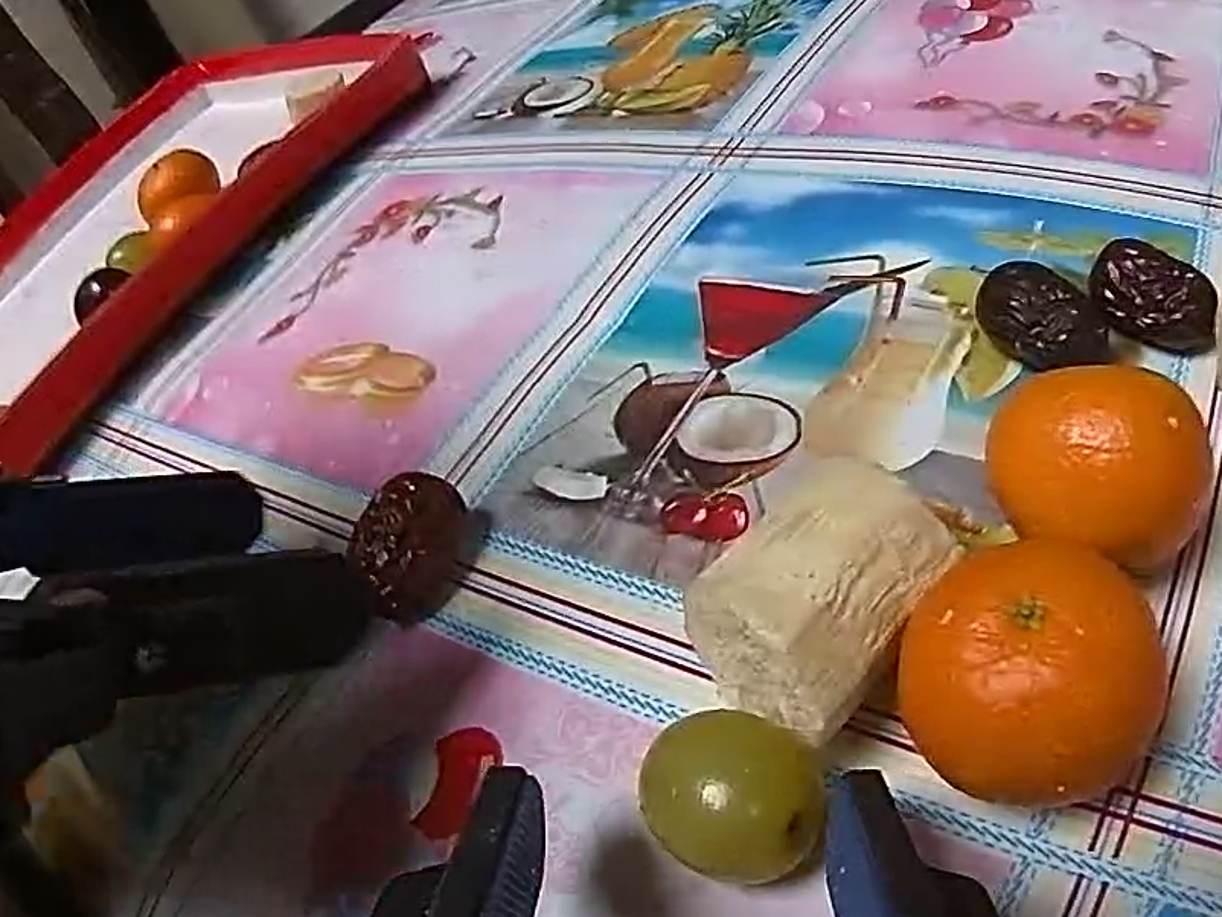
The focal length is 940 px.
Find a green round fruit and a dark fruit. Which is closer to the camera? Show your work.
Green round fruit: at (726, 786), depth: about 12.1 cm
Dark fruit: at (1030, 305), depth: about 16.6 cm
Depths: 12.1 < 16.6
Closer to the camera: green round fruit
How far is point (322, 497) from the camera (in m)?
0.213
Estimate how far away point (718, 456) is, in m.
0.184
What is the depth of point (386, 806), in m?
0.155
